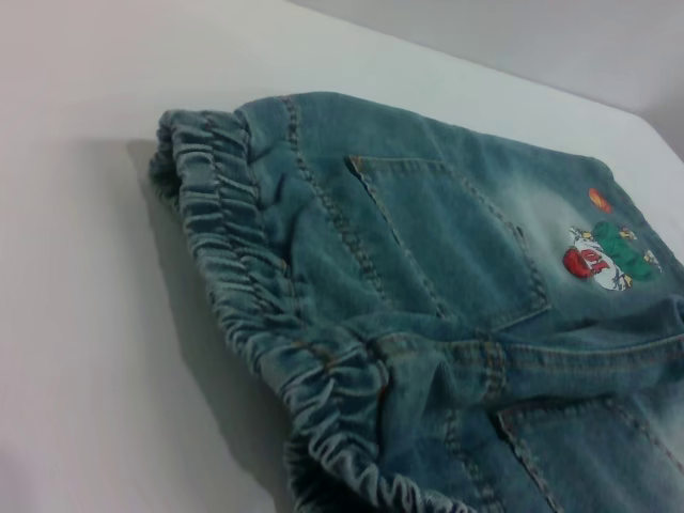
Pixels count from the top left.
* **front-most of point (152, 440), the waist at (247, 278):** Point (152, 440).
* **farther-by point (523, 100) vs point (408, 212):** 27.3 centimeters.
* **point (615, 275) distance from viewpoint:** 48.4 centimeters.
